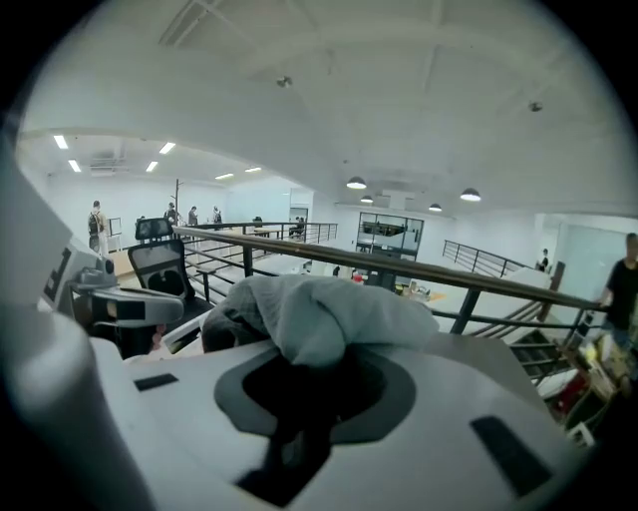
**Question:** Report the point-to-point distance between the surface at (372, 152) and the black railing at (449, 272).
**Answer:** 4.6 meters

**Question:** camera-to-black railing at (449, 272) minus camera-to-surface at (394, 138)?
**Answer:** -2.4 meters

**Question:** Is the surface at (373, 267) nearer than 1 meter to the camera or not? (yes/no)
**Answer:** Yes

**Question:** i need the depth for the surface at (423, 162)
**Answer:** 3.5 meters

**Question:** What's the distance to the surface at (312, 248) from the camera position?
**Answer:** 0.8 meters

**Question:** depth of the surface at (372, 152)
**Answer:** 3.7 meters

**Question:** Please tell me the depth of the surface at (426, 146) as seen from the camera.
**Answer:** 2.8 meters

